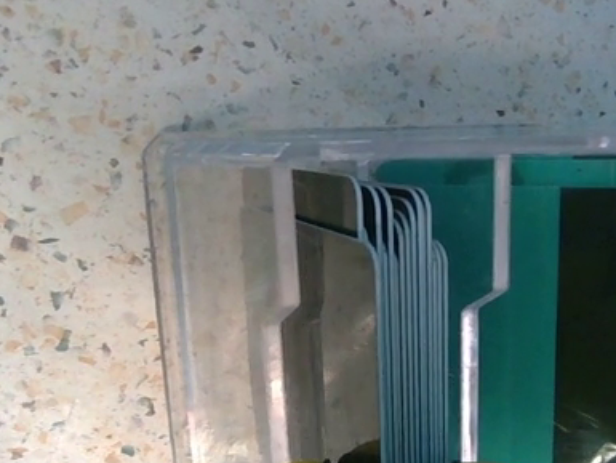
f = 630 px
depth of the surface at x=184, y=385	13.8 cm
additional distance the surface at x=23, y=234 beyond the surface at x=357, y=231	4.7 cm
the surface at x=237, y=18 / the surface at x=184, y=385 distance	7.8 cm
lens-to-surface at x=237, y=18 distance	13.1 cm
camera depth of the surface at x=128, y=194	13.0 cm
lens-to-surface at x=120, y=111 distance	12.8 cm
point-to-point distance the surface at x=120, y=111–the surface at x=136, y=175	1.3 cm
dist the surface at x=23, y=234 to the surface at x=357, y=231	7.7 cm
